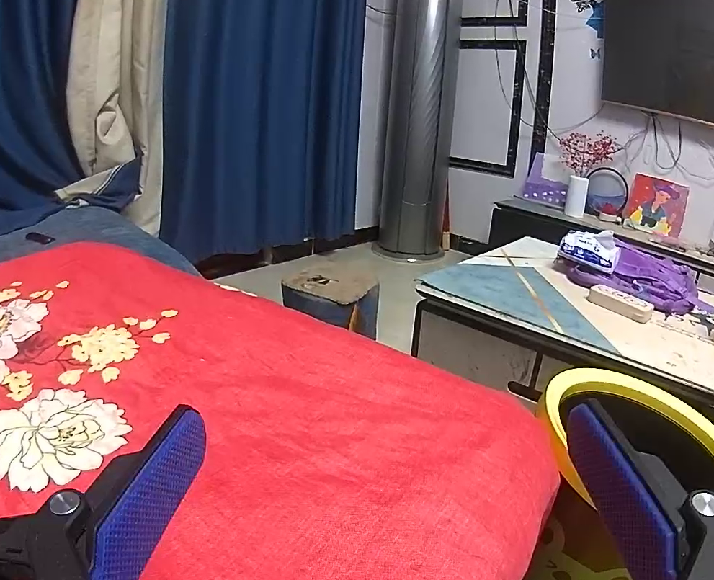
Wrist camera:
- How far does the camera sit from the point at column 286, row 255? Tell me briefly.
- About 2.39 m.
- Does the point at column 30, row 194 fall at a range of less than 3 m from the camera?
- Yes
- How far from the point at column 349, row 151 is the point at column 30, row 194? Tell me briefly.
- roughly 1.63 m
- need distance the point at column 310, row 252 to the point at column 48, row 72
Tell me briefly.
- approx 1.68 m
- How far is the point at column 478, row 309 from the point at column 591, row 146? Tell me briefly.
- Close to 1.50 m.
